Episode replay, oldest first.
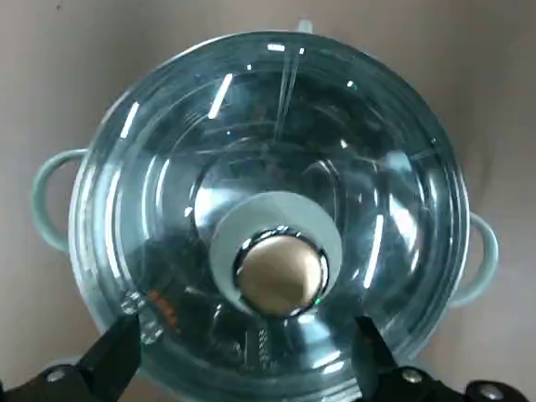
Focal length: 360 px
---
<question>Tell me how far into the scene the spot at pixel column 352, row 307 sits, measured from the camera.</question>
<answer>approx. 9.3 inches</answer>
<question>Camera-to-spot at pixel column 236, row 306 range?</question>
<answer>approx. 6.9 inches</answer>
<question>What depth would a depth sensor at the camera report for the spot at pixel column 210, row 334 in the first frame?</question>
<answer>approx. 9.5 inches</answer>
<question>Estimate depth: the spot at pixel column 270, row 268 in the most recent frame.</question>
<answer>approx. 6.3 inches</answer>
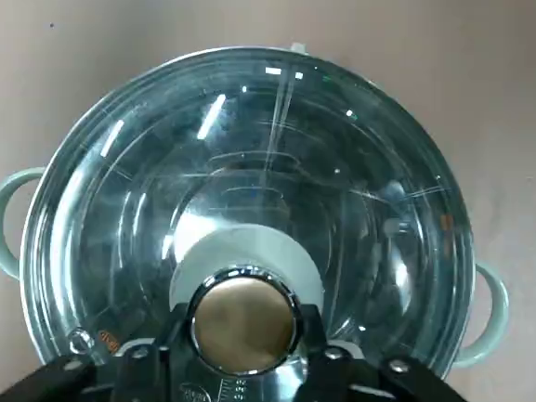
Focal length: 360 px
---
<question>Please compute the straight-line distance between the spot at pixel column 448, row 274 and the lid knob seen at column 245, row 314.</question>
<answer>approx. 4.5 inches</answer>
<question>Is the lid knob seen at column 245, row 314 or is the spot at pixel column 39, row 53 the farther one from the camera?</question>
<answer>the spot at pixel column 39, row 53</answer>
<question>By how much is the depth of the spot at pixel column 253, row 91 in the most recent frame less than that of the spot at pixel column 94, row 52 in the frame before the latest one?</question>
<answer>5.6 inches</answer>
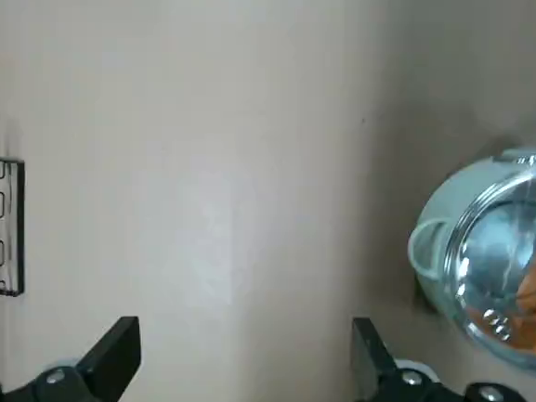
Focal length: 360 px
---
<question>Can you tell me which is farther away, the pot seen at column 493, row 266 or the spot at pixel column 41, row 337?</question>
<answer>the spot at pixel column 41, row 337</answer>
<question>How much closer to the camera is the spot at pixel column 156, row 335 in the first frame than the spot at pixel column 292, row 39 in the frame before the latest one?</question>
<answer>3.4 inches</answer>
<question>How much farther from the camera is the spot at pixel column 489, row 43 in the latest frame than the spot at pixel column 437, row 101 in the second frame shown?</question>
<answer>6.4 inches</answer>
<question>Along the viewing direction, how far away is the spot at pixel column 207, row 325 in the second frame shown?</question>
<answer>approx. 5.1 inches</answer>
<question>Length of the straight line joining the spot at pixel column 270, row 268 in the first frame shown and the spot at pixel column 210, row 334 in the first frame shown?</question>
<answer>approx. 4.2 inches</answer>
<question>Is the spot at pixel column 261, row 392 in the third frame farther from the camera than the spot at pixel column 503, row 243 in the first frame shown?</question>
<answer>yes</answer>
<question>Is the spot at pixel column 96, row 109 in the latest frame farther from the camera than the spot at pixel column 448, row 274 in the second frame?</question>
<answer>yes</answer>
